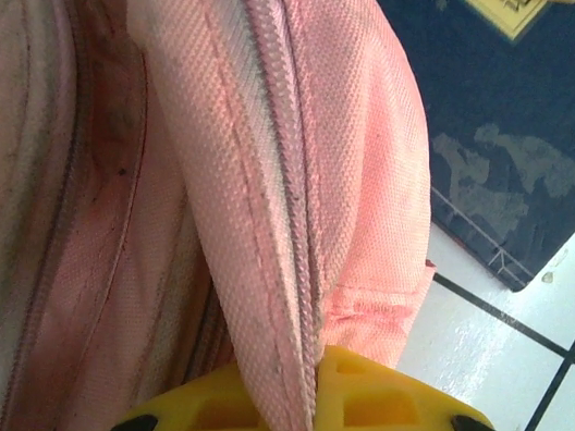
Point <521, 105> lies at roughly 19.5 cm from the camera.
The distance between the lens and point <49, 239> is 8.5 cm.
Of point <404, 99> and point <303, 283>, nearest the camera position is point <303, 283>.
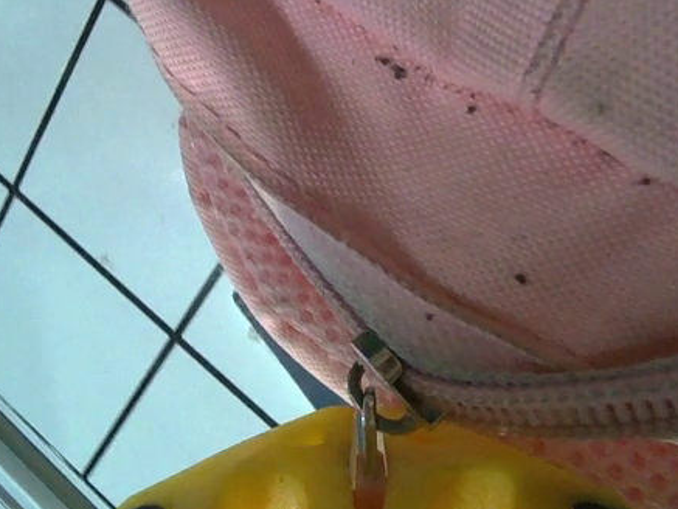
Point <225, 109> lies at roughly 11.7 cm from the camera.
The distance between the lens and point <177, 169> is 24.1 cm.
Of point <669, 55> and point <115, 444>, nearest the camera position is point <669, 55>.
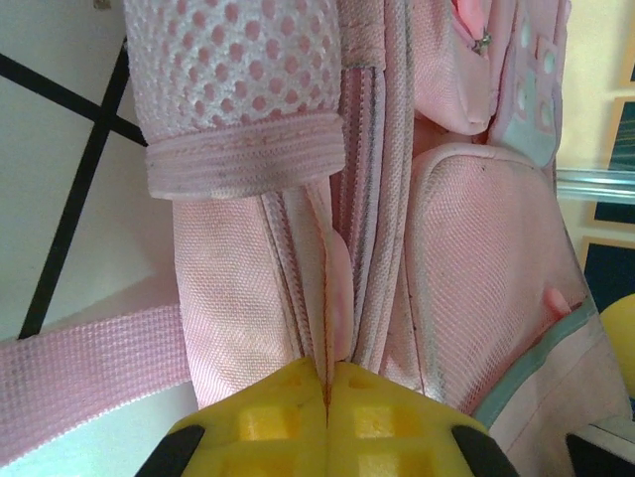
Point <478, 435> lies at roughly 6.1 cm from the camera.
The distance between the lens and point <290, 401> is 7.2 cm.
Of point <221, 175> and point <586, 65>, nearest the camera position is point <221, 175>.
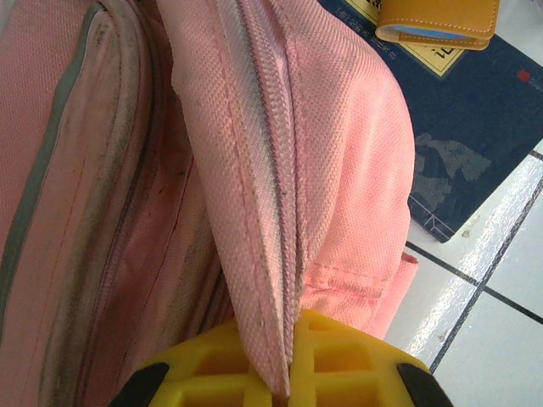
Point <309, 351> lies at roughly 6.7 cm from the camera.
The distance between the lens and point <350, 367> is 6.9 cm.
